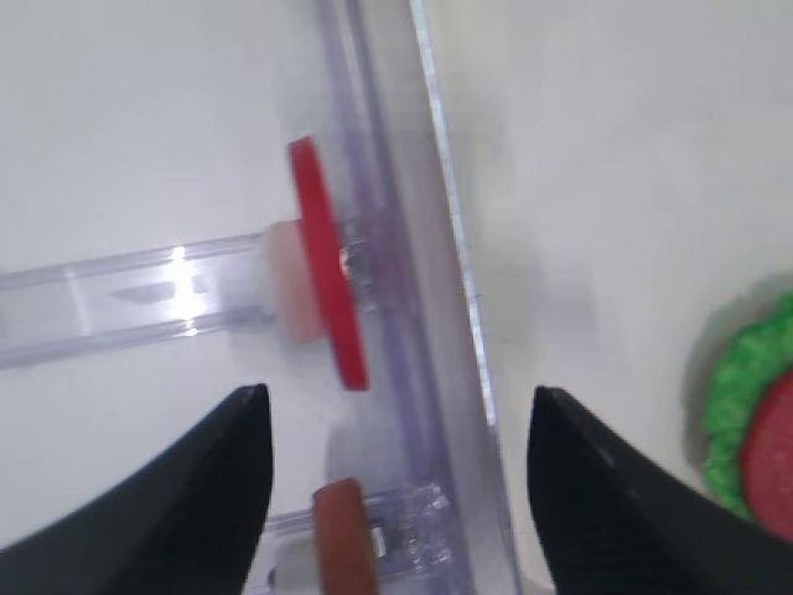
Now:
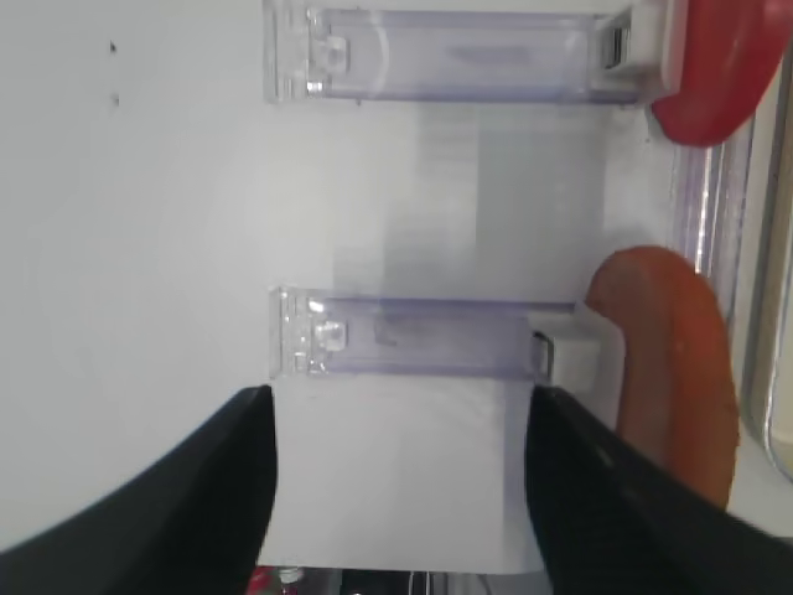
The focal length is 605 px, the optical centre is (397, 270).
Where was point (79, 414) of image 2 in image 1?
out of view
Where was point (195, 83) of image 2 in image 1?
out of view
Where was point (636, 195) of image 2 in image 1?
[325, 396]
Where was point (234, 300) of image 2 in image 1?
out of view
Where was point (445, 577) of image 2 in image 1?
out of view
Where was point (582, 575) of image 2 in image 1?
on the gripper
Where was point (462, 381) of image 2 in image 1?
out of view
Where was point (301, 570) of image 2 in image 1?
out of view
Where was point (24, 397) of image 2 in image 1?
out of view
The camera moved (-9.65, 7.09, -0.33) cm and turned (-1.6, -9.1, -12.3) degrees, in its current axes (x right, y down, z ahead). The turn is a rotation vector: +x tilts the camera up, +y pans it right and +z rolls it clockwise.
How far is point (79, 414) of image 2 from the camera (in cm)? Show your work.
Match in image 1: out of view, so can't triangulate
Depth by eye ≈ 26.6 cm
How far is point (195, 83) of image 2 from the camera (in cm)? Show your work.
Match in image 1: out of view, so can't triangulate
Depth by eye ≈ 24.4 cm
